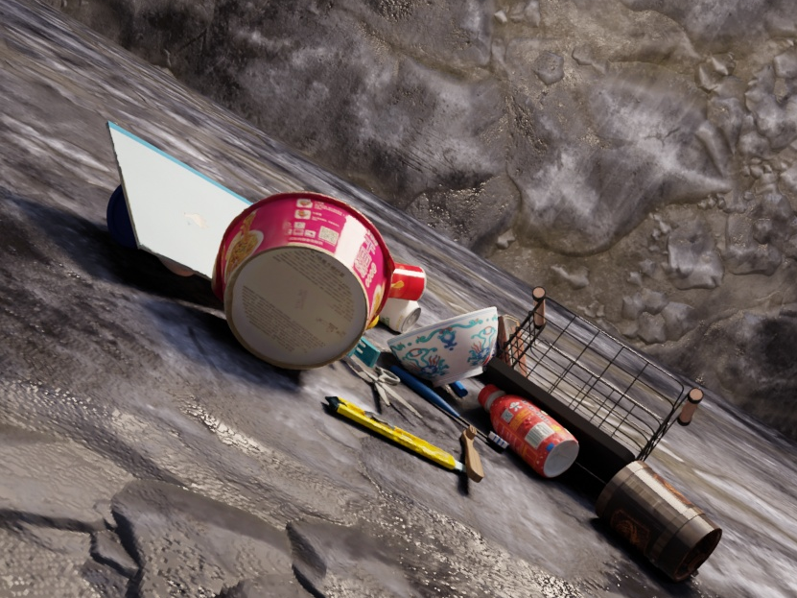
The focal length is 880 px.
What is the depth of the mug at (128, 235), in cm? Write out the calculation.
Edge pixels: (115, 188), (190, 276)
Actual size ≈ 12.8 cm
Apparent size = √((190 - 115)² + (276 - 188)²) = 116 px
Distance from the camera = focal length · actual size / apparent size = 880 · 12.8 / 116 = 97.1 cm
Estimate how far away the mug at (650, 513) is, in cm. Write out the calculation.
Edge pixels: (609, 480), (705, 561)
Actual size ≈ 13.7 cm
Apparent size = √((705 - 609)² + (561 - 480)²) = 126 px
Distance from the camera = focal length · actual size / apparent size = 880 · 13.7 / 126 = 95.7 cm
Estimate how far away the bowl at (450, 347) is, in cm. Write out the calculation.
Edge pixels: (391, 352), (498, 315)
Actual size ≈ 14.2 cm
Apparent size = √((498 - 391)² + (352 - 315)²) = 113 px
Distance from the camera = focal length · actual size / apparent size = 880 · 14.2 / 113 = 110.6 cm
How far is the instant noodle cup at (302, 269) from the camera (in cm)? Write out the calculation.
Edge pixels: (211, 280), (391, 280)
Actual size ≈ 17.5 cm
Apparent size = 391 - 211 = 180 px
Distance from the camera = focal length · actual size / apparent size = 880 · 17.5 / 180 = 85.6 cm
